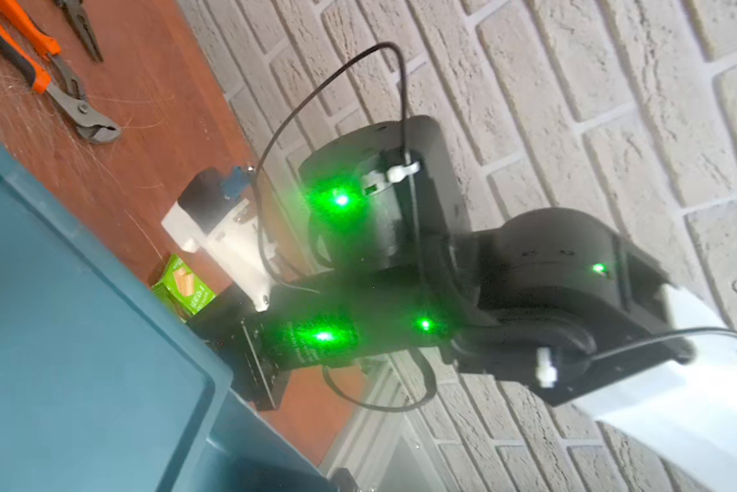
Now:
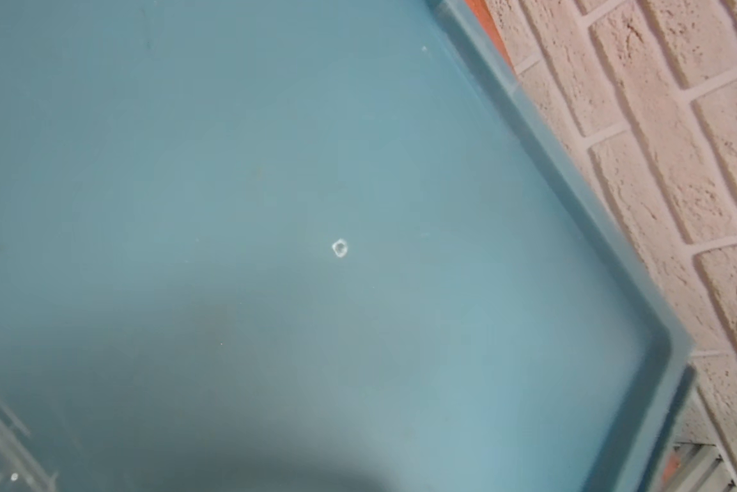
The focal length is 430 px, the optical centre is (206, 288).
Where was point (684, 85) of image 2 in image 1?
[329, 111]
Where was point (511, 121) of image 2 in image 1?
[79, 257]
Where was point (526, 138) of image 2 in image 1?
[92, 268]
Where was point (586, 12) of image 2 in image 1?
[265, 51]
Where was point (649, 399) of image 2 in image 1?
[194, 428]
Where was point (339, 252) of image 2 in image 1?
out of view
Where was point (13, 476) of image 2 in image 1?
out of view
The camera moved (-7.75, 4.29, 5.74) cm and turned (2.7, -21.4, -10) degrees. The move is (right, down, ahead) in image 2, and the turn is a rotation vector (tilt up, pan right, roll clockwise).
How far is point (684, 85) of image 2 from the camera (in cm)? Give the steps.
In image 1: (329, 111)
Lens distortion: small, but non-square pixels can throw off triangulation
Depth by eye ≈ 43.9 cm
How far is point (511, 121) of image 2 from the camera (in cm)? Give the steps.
In image 1: (79, 257)
Lens distortion: small, but non-square pixels can throw off triangulation
Depth by eye ≈ 13.5 cm
